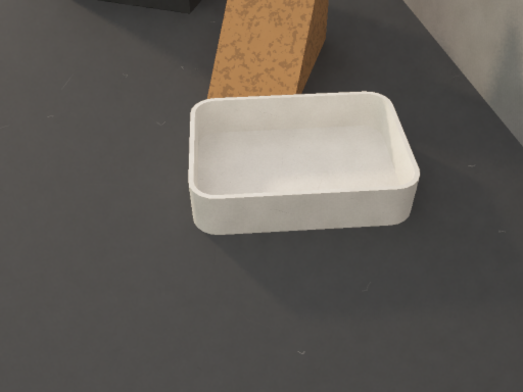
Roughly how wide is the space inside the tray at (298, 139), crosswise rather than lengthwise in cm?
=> 6.4
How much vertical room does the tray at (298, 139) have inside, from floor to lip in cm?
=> 1.9
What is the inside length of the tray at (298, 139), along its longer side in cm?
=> 8.9
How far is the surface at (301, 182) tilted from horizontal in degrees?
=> 0
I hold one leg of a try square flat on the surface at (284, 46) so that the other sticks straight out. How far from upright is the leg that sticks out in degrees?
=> 45
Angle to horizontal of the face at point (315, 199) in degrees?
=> 90
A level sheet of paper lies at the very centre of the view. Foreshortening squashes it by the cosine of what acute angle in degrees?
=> 46
